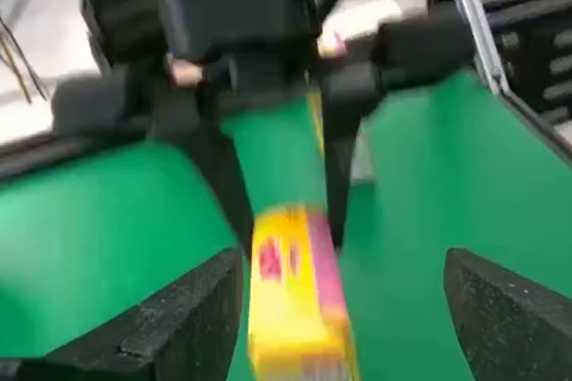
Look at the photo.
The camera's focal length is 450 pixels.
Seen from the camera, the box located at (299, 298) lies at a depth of 0.18 m.
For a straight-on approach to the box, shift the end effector 0.01 m to the left and 0.05 m down.
